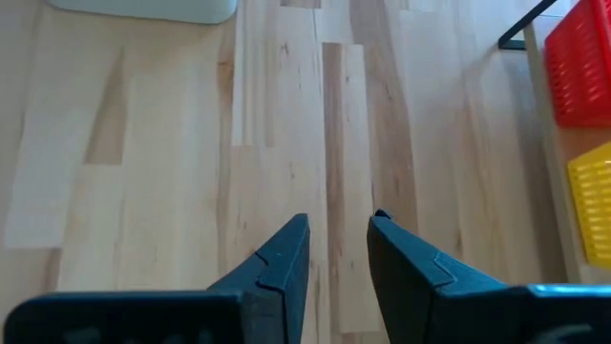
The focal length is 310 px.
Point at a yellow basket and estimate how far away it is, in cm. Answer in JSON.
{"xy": [590, 166], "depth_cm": 25.5}
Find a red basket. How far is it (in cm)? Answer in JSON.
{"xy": [578, 46], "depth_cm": 27.7}
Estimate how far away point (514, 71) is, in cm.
35.1
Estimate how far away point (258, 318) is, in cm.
3.8
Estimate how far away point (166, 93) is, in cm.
28.8
